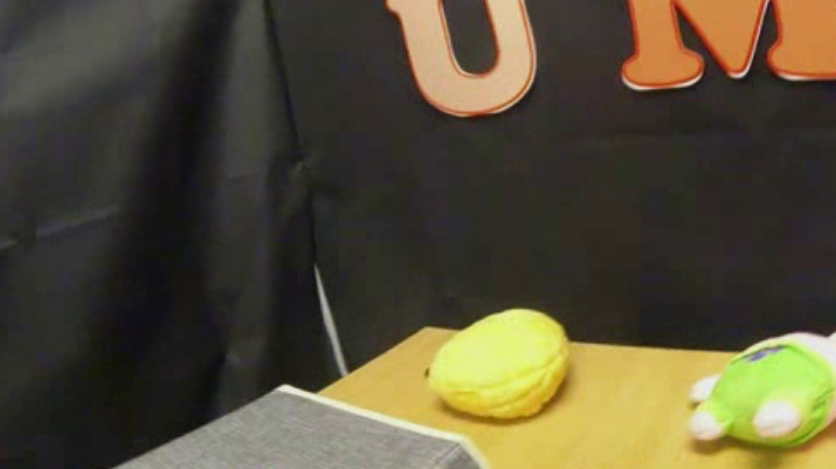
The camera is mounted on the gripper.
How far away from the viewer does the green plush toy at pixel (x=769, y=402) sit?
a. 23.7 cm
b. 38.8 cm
b. 38.8 cm
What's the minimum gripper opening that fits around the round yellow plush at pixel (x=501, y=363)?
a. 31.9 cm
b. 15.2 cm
b. 15.2 cm
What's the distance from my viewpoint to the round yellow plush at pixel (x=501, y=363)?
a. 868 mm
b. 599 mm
b. 599 mm
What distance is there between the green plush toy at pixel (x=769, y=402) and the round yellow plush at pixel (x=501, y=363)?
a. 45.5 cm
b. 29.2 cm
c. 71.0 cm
b. 29.2 cm
